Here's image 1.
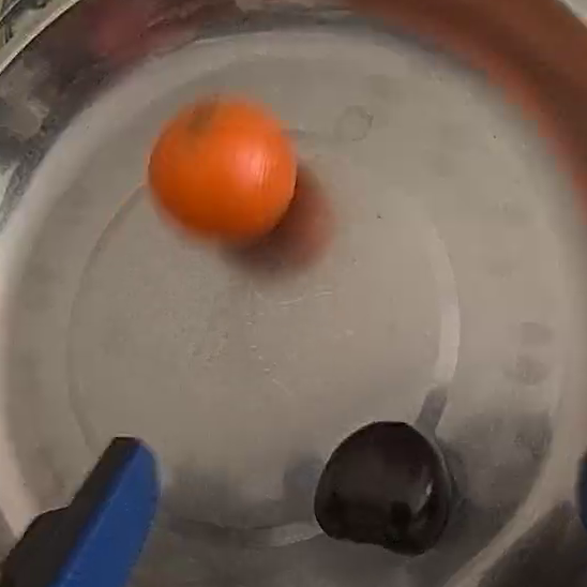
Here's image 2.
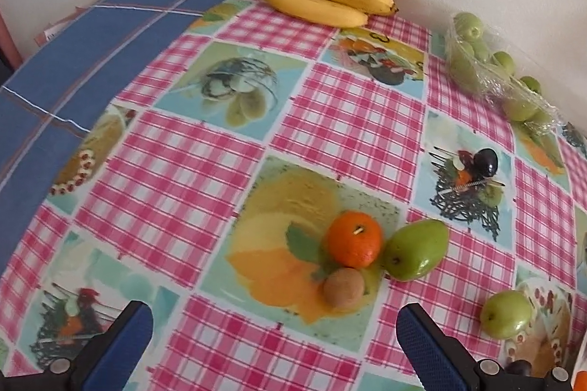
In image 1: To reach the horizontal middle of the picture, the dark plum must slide left.
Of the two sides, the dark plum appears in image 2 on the right.
